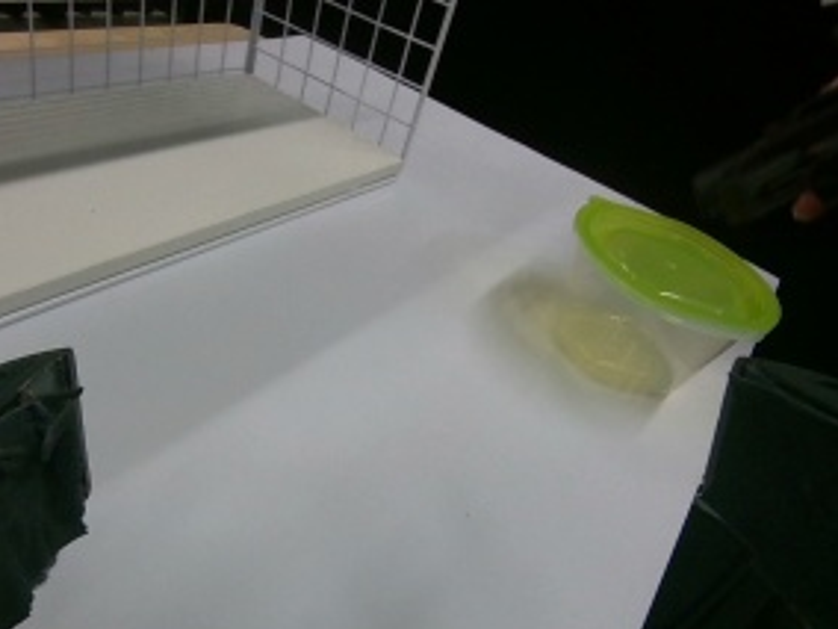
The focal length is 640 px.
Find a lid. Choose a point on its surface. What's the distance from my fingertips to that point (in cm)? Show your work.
Where the fingertips would meet: at (391, 397), depth ≈ 11.4 cm
Lid: at (659, 258), depth ≈ 32.4 cm
Forward = object depth - fingertip depth = 32.4 - 11.4 = 21.0 cm
Right of the fingertips ≈ 15.4 cm
Down from the fingertips ≈ -5.7 cm
Distance = √(forward² + right² + down²) = √(21.0² + 15.4² + (-5.7)²) = 26.7 cm
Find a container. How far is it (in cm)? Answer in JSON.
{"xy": [665, 299], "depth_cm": 28.2}
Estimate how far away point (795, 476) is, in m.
0.07
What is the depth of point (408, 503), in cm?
24.0
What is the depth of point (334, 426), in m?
0.26
